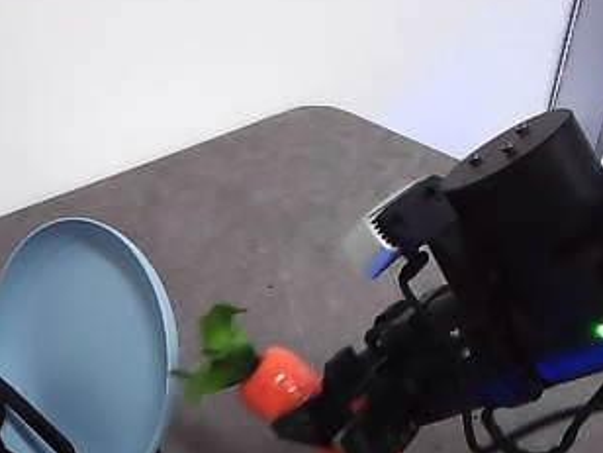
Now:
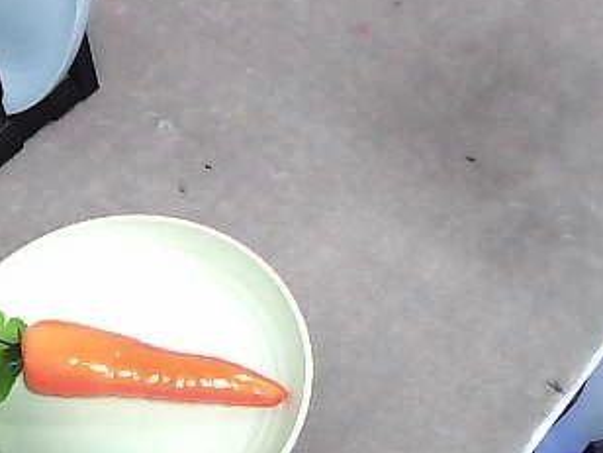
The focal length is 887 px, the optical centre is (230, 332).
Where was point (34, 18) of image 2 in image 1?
[116, 427]
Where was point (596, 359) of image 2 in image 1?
out of view
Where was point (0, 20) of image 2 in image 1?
[87, 423]
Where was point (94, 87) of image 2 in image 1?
out of view
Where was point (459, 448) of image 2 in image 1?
out of view
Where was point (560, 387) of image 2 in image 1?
out of view
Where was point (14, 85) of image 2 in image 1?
out of view
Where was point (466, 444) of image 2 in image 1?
out of view
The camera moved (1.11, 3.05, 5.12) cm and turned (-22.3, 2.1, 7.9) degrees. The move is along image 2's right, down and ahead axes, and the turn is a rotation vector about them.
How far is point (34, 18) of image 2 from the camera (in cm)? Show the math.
In image 1: (116, 427)
Lens distortion: small
Corrected for the turn = (116, 427) rotated by (22.3, -2.1, -7.9) degrees = (68, 93)
Shift in y = 93 − 18 = 75 px
Pixels from centre = 93 − 332 = -239 px
Depth = (focal length × move down − pixels from centre × move ahead) ÷ shift = (887 × 3.05 − (-239) × 5.12) ÷ 75 = (2705.35 − (-1223.68)) ÷ 75 = 3929.03 ÷ 75 = 52.4 cm
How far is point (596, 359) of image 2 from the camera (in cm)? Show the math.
In image 1: out of view, so can't triangulate
Depth ≈ 48.6 cm
